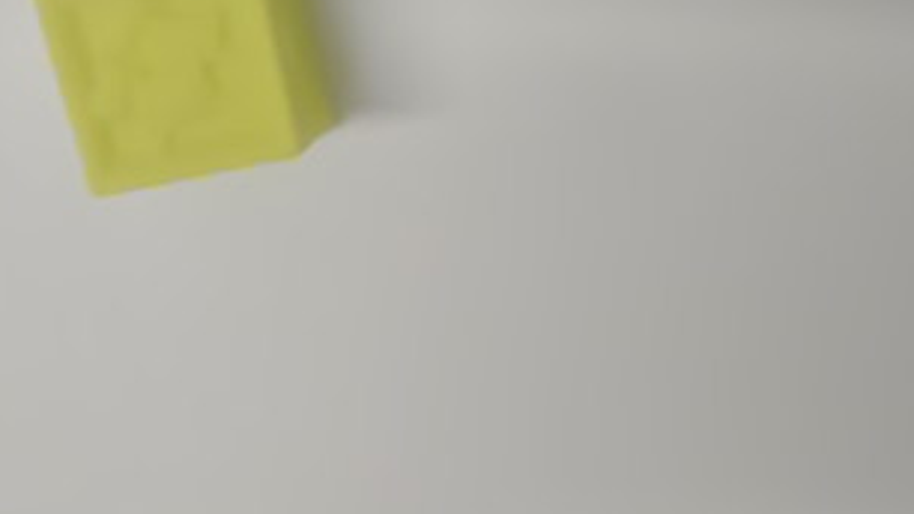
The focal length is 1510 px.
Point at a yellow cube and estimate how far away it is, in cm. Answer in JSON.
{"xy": [177, 64], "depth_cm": 37.3}
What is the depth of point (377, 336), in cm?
44.4
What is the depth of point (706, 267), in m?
0.436
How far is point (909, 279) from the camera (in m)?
0.436
